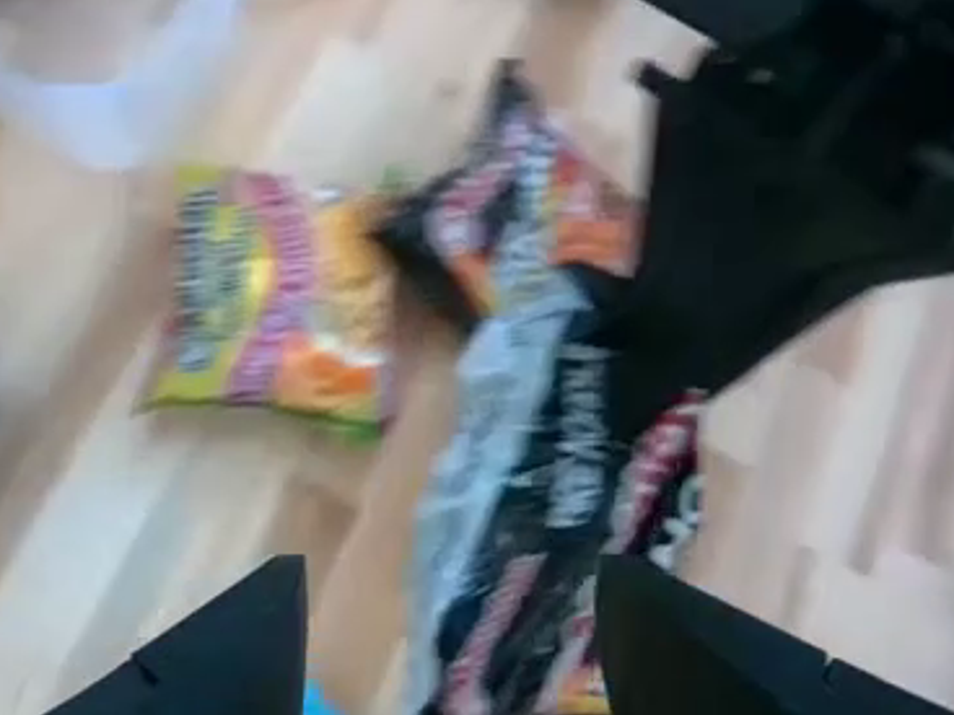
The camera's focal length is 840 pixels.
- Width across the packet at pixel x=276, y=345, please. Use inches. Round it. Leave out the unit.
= 4
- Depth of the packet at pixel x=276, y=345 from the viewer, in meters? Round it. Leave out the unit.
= 0.37
